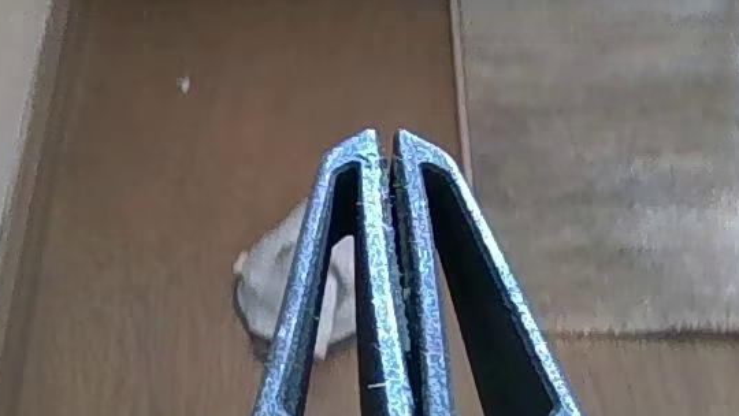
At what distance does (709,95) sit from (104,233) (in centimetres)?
61.4

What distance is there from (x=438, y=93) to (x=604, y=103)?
16.6cm

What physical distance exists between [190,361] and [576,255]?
1.179 ft

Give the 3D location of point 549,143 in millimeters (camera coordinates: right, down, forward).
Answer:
(172, -62, 889)

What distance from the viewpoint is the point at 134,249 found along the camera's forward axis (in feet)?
2.66

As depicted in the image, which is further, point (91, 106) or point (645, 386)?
point (91, 106)

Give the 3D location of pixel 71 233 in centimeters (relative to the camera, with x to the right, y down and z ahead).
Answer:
(-27.8, 2.5, 81.4)

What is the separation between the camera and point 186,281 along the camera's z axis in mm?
800

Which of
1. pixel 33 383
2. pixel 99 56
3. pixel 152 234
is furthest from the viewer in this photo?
pixel 99 56

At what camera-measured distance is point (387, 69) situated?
93.0 cm

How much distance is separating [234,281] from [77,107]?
0.25m

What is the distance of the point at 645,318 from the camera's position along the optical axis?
0.80 metres

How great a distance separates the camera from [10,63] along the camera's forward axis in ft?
2.42

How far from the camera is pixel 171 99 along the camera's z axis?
89.7cm

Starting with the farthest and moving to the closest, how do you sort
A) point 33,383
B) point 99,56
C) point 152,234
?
point 99,56 > point 152,234 > point 33,383

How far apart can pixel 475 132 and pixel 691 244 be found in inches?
8.85

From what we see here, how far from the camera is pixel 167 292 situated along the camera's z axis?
793 mm

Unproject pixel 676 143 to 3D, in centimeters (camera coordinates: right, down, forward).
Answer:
(29.7, -6.2, 89.7)

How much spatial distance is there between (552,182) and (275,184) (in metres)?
0.26

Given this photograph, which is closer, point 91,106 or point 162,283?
point 162,283

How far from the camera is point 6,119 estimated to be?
731 mm

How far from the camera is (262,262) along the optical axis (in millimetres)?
759
